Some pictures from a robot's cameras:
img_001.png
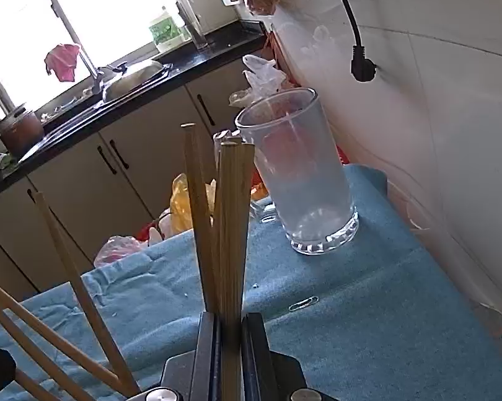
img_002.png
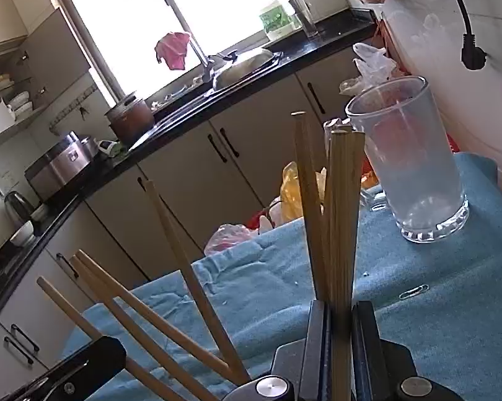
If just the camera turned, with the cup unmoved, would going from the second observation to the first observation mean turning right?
yes
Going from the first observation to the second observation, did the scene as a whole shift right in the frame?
yes
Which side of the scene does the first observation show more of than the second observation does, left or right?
right
